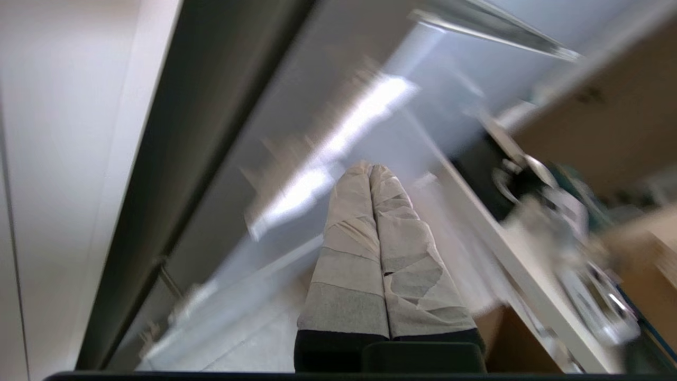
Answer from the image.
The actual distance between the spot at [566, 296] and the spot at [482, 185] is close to 326 millimeters.
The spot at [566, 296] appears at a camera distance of 819 millimeters.
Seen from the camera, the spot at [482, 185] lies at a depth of 876 millimeters.
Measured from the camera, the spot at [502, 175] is 894 millimeters away.
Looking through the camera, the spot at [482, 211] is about 800 millimeters away.
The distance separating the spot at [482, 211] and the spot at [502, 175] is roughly 157 millimeters.
